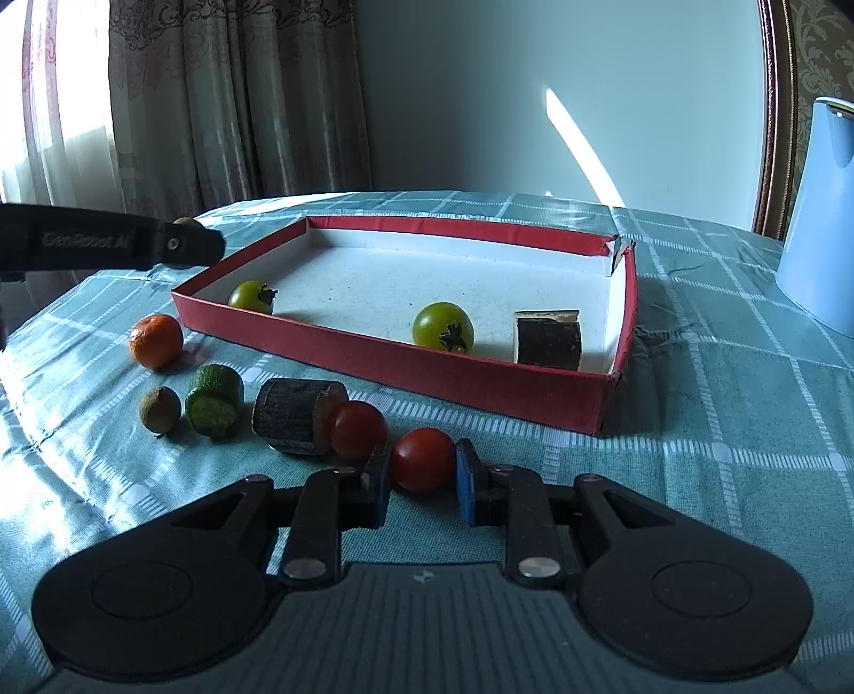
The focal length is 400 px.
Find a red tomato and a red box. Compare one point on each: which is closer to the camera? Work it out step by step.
Red tomato: pixel (422, 456), depth ≈ 13.3 cm
Red box: pixel (401, 259), depth ≈ 35.4 cm
Compare the depths: 13.3 < 35.4
Closer: red tomato
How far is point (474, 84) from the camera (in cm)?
95.2
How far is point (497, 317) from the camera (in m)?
0.265
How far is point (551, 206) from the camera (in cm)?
51.1
